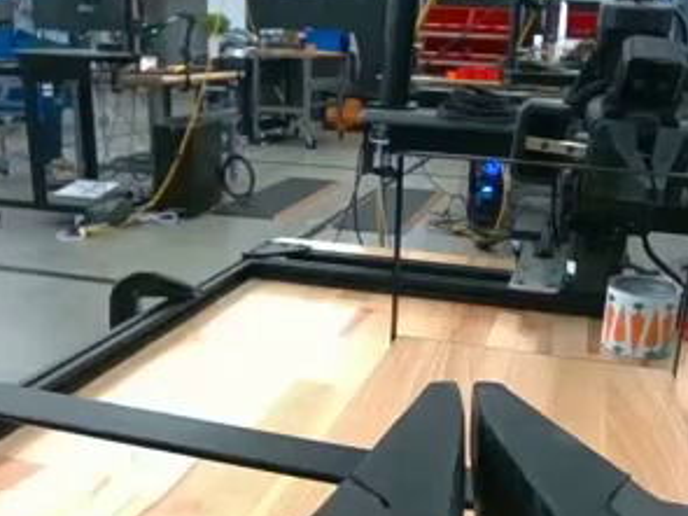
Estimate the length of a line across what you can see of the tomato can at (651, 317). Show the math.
Real span ≈ 6.3 cm
Edge pixels: (604, 312), (678, 321)
Span in pixels = √((678 - 604)² + (321 - 312)²) = 75 px
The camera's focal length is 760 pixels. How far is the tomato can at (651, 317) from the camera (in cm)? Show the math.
Distance = focal length × real span / span in pixels = 760 × 6.3 / 75 = 63.8 cm
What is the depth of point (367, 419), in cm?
49.8
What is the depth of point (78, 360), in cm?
56.9
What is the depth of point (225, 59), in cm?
493.9
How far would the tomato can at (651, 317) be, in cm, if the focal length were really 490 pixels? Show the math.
Distance = focal length × real span / span in pixels = 490 × 6.3 / 75 = 41.2 cm
